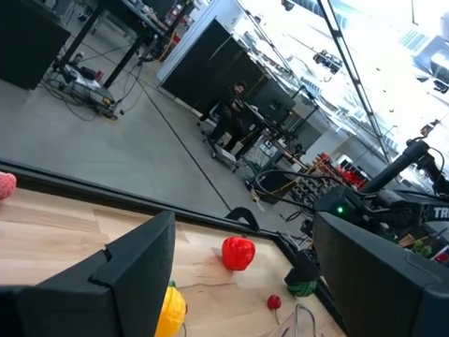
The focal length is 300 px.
shift to point the gripper at the yellow fruit at (172, 315) (cm) ... left 5.3, down 16.6
the yellow fruit at (172, 315) depth from viewpoint (cm) ... 28.1
